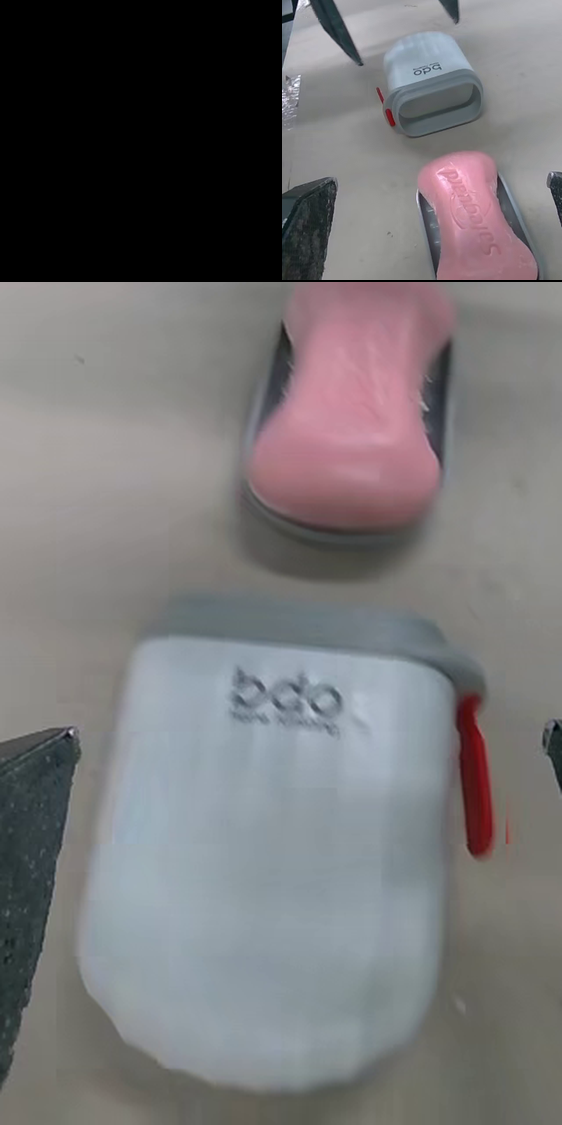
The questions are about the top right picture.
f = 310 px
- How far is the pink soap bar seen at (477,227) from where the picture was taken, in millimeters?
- Around 146 millimeters.
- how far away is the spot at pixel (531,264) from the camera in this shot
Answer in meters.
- The spot at pixel (531,264) sits about 0.138 meters away.
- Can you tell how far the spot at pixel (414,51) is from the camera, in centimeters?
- The depth is 23.6 centimeters.
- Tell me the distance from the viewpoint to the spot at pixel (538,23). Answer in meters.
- Estimated at 0.304 meters.
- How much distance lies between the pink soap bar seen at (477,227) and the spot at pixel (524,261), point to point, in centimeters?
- ~2.6 centimeters
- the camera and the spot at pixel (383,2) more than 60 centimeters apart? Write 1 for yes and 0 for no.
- 0
